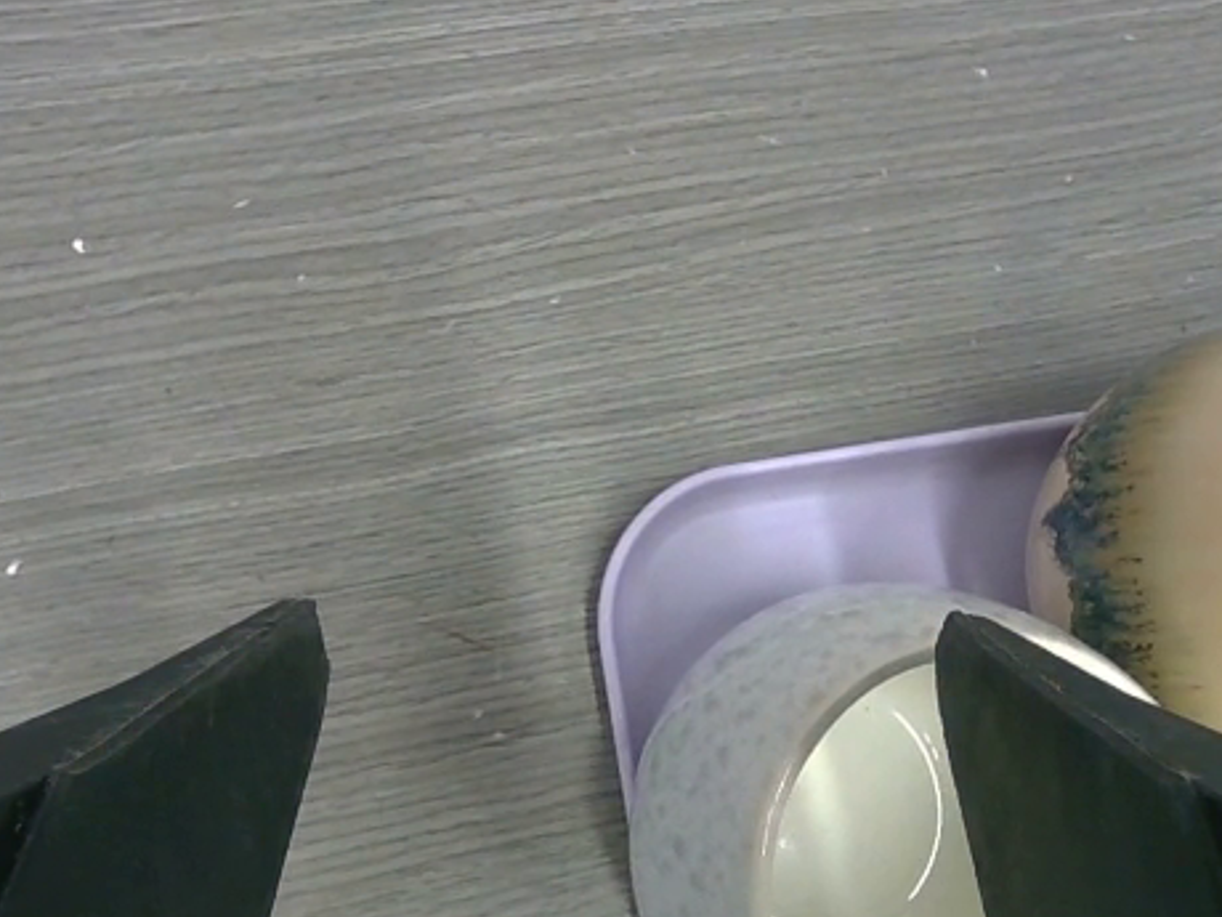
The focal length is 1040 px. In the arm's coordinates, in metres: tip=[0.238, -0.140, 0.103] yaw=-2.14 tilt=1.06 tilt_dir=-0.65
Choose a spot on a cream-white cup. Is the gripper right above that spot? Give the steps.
Cream-white cup: pixel (777, 745)
Where the gripper would land: (570, 649)
Error right in the image ≈ 0.024 m
Error up in the image ≈ -0.017 m
Image right, in the arm's axes = (cos(yaw), sin(yaw)) = (cos(-2.14), sin(-2.14)) = (-0.539, -0.842)
Image up, in the arm's axes = (-sin(yaw), cos(yaw)) = (0.842, -0.539)
Move = error right × image right + error up × image up = 0.024 × (-0.539, -0.842) + (-0.017) × (0.842, -0.539) = (-0.027, -0.011) m
Goal = tip + move = (0.238, -0.140) + (-0.027, -0.011) = (0.211, -0.151) m
Length of the move = √((-0.027)² + (-0.011)²) = 0.029 m
Lined up (within 0.02 m)? 0.029 ≥ 0.02, so no
